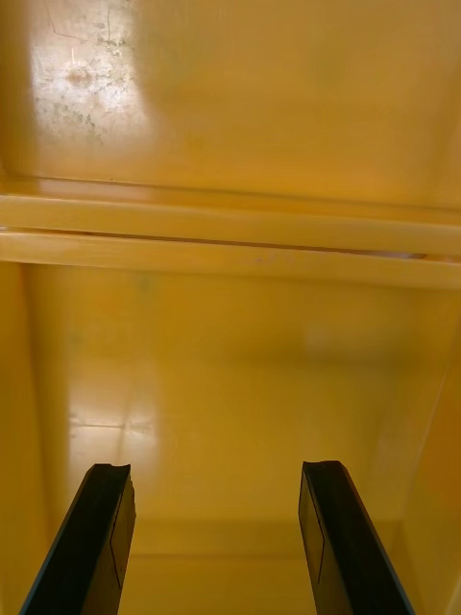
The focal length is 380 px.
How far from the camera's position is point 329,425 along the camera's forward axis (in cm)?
29.1

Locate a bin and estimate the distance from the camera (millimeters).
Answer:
(231, 124), 219 millimeters

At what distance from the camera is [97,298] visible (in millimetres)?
250

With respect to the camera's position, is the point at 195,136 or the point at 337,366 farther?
the point at 337,366

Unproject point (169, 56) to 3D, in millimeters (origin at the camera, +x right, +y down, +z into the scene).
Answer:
(-29, -134, 207)

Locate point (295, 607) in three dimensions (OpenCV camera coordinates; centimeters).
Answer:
(6.6, 27.7, 33.4)

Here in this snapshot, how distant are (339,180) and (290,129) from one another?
4.3 centimetres

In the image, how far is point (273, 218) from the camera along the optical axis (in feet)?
0.573

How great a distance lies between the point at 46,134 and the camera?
0.217m

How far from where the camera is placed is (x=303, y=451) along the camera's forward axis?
0.297 meters

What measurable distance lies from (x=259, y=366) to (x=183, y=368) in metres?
0.054

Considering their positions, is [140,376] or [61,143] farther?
[140,376]

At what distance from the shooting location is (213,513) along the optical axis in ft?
1.027

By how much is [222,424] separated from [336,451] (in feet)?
0.314

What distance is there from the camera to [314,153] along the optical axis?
226 millimetres

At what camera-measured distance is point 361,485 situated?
0.311 m

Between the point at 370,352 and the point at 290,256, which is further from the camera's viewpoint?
the point at 370,352

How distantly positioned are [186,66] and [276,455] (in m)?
0.276
